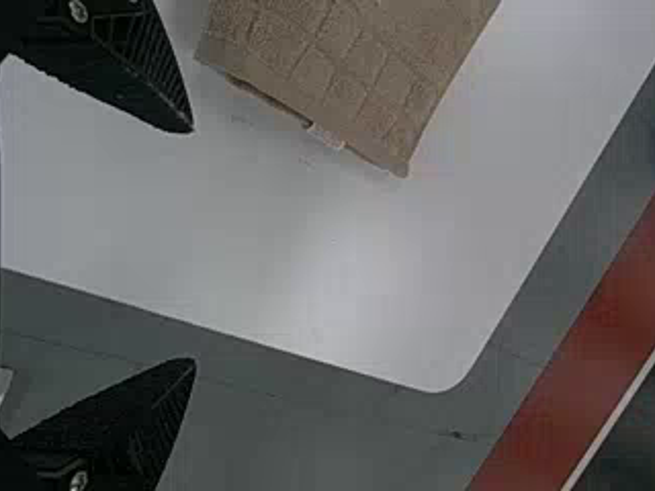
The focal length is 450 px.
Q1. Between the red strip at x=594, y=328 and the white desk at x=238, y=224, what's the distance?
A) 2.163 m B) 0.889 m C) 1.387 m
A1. A) 2.163 m

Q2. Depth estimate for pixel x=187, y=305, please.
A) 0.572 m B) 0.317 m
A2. B) 0.317 m

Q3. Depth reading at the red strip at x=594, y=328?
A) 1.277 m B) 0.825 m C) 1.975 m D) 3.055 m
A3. C) 1.975 m

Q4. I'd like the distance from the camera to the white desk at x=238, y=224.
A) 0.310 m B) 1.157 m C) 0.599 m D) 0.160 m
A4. A) 0.310 m

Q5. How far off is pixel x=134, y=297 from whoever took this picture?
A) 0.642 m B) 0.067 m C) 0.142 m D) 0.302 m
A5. D) 0.302 m

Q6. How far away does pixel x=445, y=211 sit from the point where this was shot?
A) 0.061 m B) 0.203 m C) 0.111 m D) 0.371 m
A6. D) 0.371 m

